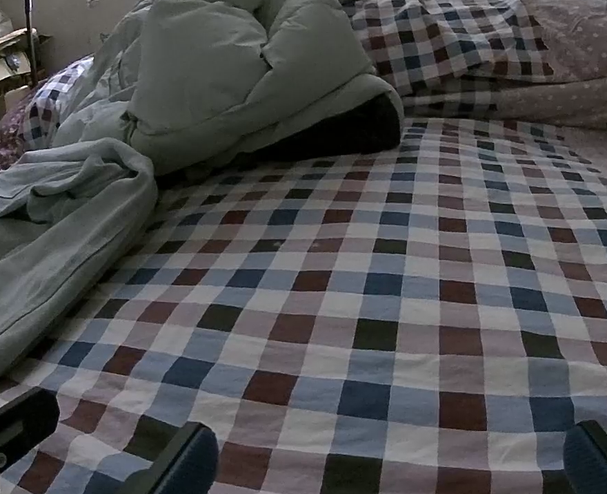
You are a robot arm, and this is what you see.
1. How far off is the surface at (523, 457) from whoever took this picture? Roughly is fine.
16 centimeters
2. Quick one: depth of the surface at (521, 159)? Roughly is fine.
48 centimeters
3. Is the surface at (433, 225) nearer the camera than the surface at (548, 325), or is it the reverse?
the surface at (548, 325)
